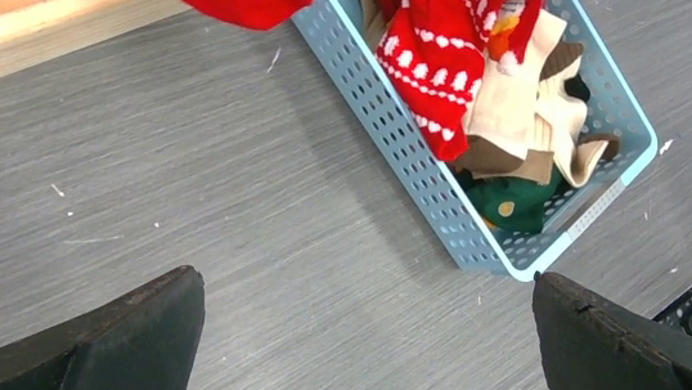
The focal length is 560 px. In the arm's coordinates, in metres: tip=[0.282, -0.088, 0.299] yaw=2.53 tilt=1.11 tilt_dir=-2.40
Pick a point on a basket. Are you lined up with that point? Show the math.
Basket: at (513, 254)
Going straight down, the gripper lands at: (217, 302)
Offset right in the picture: about 0.224 m
Offset up in the picture: about 0.038 m
Picture right, in the arm's axes = (cos(yaw), sin(yaw)) = (cos(2.53), sin(2.53)) = (-0.819, 0.574)
Picture up, in the arm's axes = (-sin(yaw), cos(yaw)) = (-0.574, -0.819)
Move = offset right * picture right + offset up * picture up = 0.224 * (-0.819, 0.574) + 0.038 * (-0.574, -0.819) = (-0.205, 0.097) m
Target = tip + move = (0.282, -0.088) + (-0.205, 0.097) = (0.077, 0.009) m
Length of the move = sqrt((-0.205)^2 + 0.097^2) = 0.227 m
Lined up (within 0.02 m)? 0.227 >= 0.02, so no
